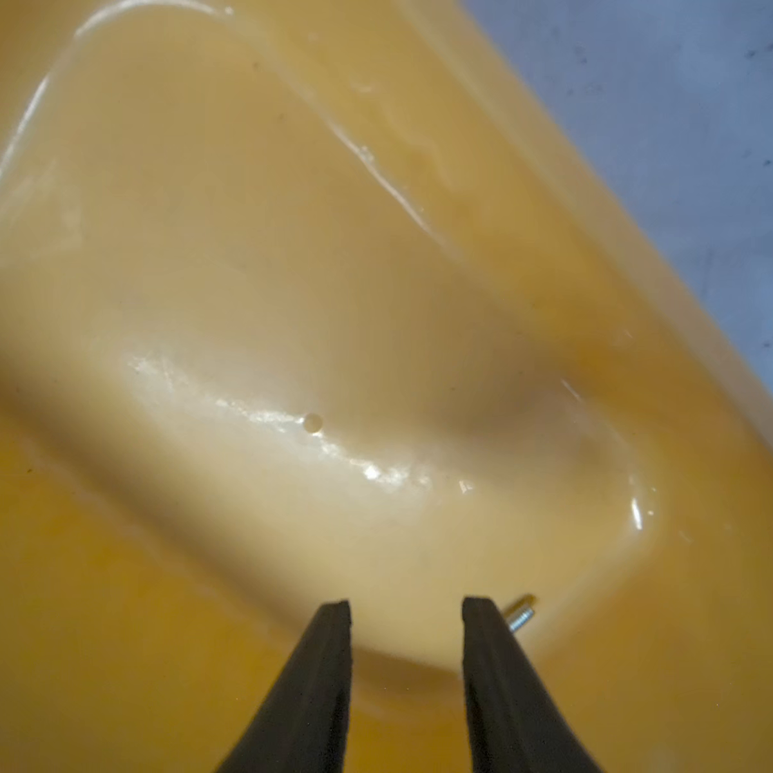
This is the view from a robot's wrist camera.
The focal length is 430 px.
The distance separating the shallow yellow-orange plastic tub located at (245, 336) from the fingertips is three inches.
